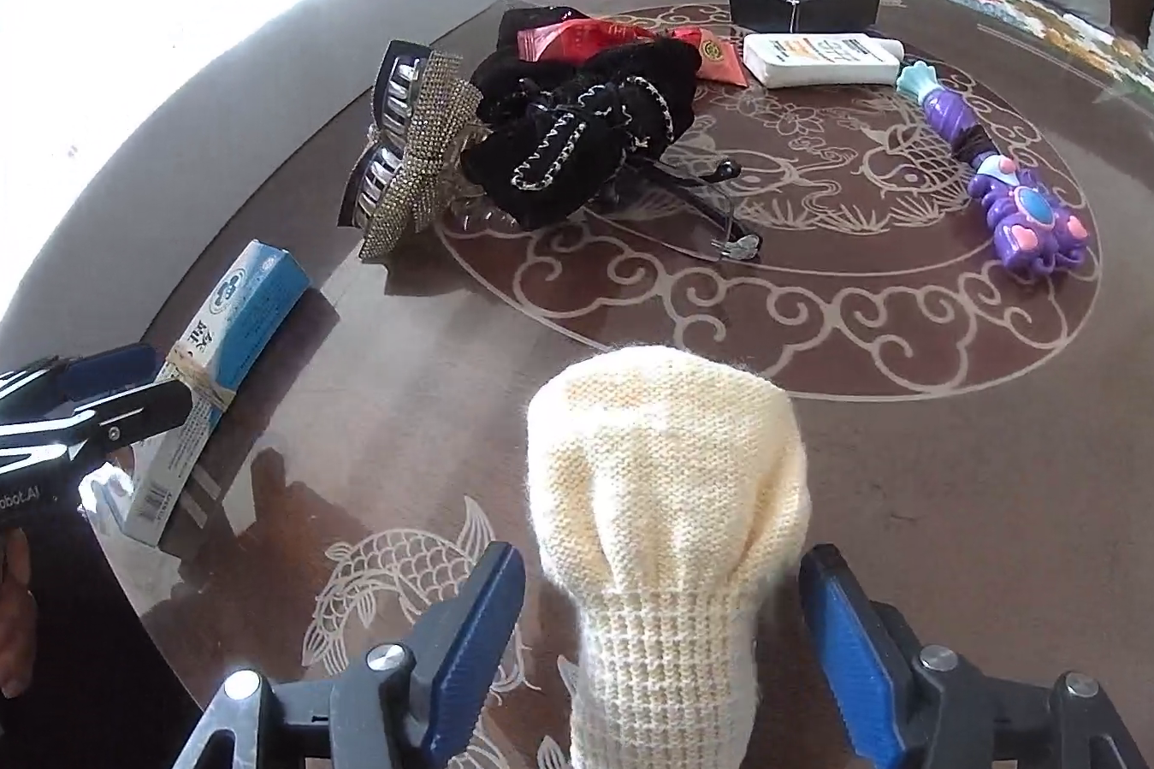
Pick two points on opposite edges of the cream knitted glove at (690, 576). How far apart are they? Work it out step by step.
True size ≈ 4.8 cm
Opposite edges: (563, 589), (793, 566)
Apparent size = √((793 - 563)² + (589 - 566)²) = 231 px
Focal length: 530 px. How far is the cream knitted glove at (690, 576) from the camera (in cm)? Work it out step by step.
Depth = focal length × true size / apparent size = 530 × 4.8 / 231 = 11.0 cm
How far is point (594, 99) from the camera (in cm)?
16.0
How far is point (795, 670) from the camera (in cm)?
12.3
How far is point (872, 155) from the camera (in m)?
0.211
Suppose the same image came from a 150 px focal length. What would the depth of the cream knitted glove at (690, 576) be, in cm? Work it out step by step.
Depth = focal length × true size / apparent size = 150 × 4.8 / 231 = 3.1 cm
